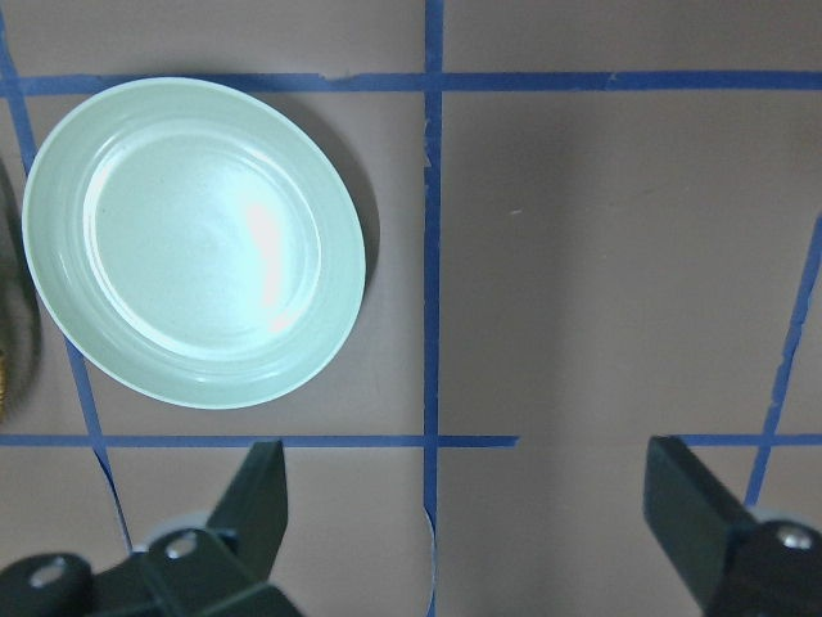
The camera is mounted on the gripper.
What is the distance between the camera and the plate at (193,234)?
roughly 36.2 cm
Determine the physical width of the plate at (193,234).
roughly 19.6 cm
